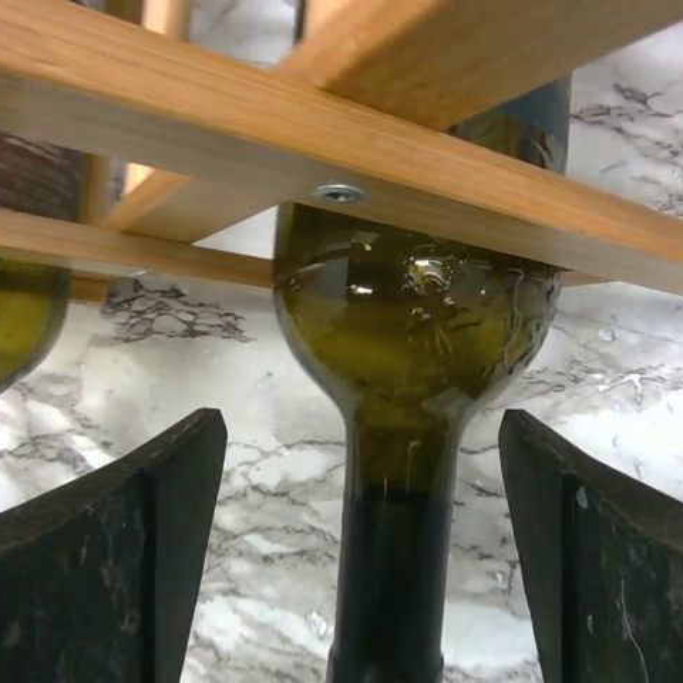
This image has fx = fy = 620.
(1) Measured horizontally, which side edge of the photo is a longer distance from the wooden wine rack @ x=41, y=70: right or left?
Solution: right
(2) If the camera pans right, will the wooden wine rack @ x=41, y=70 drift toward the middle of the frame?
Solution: no
